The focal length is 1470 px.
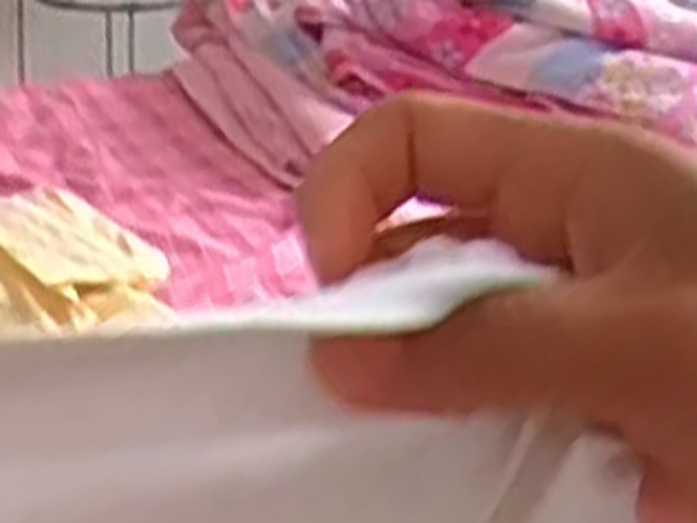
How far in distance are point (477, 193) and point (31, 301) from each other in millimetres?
868

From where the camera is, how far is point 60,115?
1.65 metres

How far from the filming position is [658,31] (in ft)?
5.38

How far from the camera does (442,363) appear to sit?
0.23 m

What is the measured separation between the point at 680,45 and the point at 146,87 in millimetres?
610

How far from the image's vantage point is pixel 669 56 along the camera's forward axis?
1615 mm

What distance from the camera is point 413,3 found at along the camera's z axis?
1.63 m

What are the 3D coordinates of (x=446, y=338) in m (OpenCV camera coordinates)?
(0.015, 0.012, 0.232)

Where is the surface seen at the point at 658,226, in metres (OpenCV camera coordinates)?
(0.052, -0.006, 0.246)

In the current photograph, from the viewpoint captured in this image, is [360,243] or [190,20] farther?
[190,20]

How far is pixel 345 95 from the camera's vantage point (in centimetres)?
159.5

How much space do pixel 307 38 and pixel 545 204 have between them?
1.44 m

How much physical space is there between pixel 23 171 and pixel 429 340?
1.36 metres

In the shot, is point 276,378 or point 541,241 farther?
point 541,241

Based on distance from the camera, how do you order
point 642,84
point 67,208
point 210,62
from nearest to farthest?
point 67,208 → point 642,84 → point 210,62

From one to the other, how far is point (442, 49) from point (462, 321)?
4.626 feet

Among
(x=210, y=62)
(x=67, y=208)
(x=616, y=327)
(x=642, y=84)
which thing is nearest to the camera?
(x=616, y=327)

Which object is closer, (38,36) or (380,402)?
(380,402)

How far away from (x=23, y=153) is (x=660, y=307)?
141.3 cm

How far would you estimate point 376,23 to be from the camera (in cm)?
167.0

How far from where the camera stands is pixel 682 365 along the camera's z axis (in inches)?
9.09

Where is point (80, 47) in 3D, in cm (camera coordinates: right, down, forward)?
(-42.0, -33.6, 233.4)

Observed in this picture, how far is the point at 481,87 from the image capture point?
1667 mm
